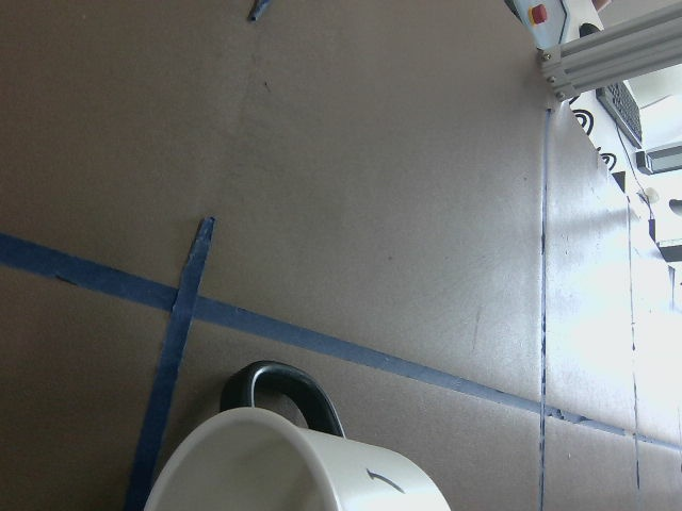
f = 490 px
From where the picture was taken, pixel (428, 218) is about 35 centimeters away.
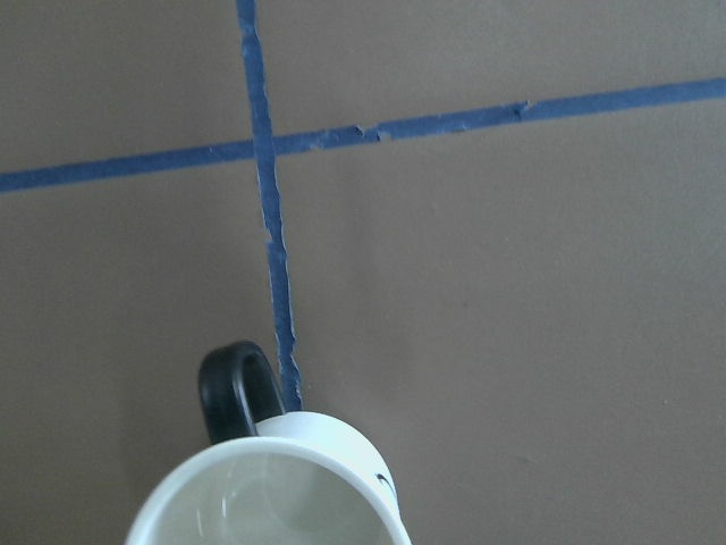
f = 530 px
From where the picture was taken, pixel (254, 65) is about 30 centimeters away.
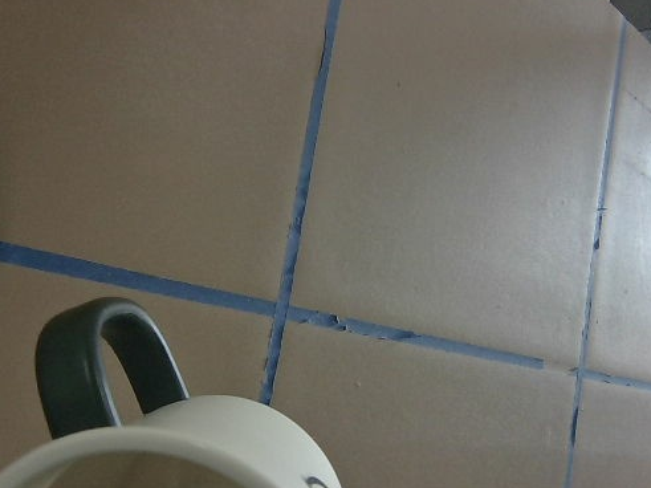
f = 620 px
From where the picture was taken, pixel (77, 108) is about 32 centimeters away.
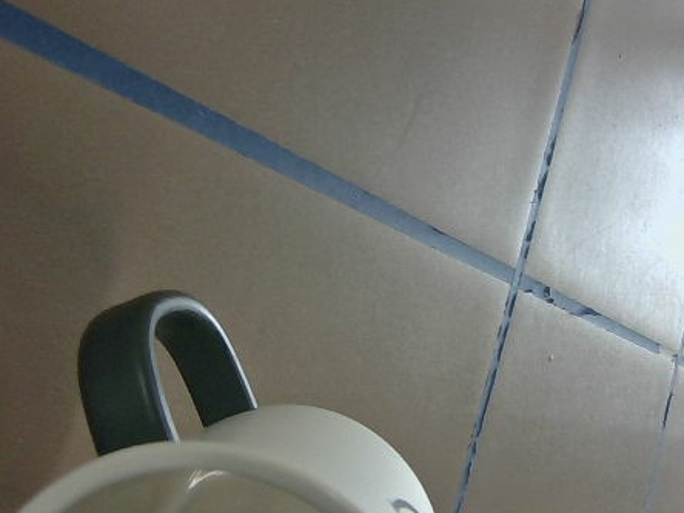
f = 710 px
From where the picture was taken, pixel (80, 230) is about 23 centimeters away.
